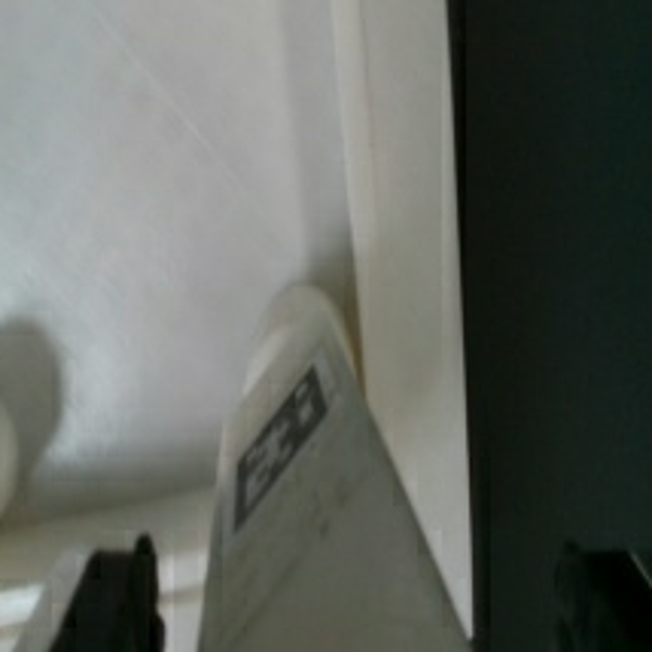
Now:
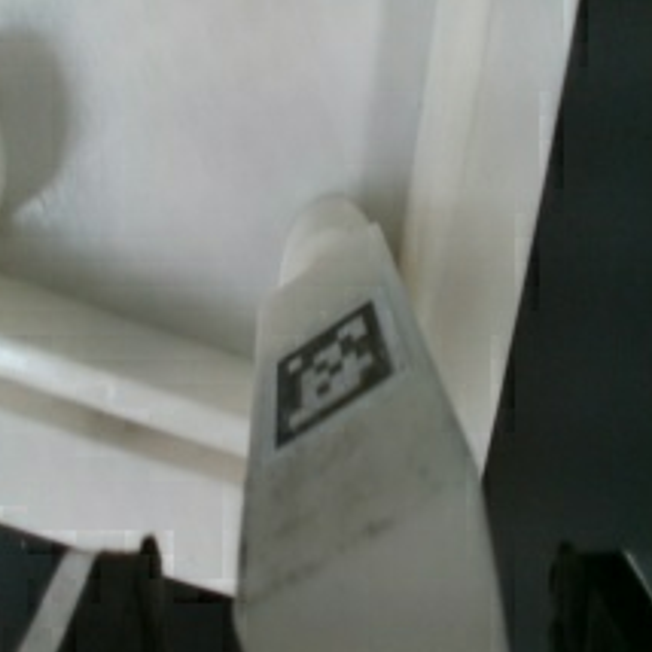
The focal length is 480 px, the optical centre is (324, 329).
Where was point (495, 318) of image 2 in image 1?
[440, 314]
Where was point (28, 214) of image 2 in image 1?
[42, 465]
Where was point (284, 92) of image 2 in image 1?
[225, 228]
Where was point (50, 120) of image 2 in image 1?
[42, 377]
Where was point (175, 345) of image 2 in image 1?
[178, 503]
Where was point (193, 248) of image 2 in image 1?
[178, 409]
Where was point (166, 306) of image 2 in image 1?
[166, 472]
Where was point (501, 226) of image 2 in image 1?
[424, 230]
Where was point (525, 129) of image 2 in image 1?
[424, 131]
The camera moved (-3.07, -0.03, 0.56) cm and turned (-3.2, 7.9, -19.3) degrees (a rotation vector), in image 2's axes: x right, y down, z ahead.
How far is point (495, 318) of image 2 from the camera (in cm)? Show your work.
Same point in image 1: (440, 314)
Lens distortion: small
Corrected for the turn = (440, 314) rotated by (3.2, -7.9, 19.3) degrees = (376, 316)
Shift in x = 376 - 495 = -119 px
Pixels from centre = 376 - 324 = 52 px
Depth = (focal length * move right - pixels from centre * move ahead) / shift = (480 * (-3.07) - 52 * 0.56) / (-119) = (-1473.6 - 29.12) / (-119) = -1502.72 / (-119) = 12.6 cm
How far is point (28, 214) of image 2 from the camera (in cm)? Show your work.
Same point in image 1: (42, 465)
Lens distortion: small, but non-square pixels can throw off triangulation
Estimated depth ≈ 14.2 cm
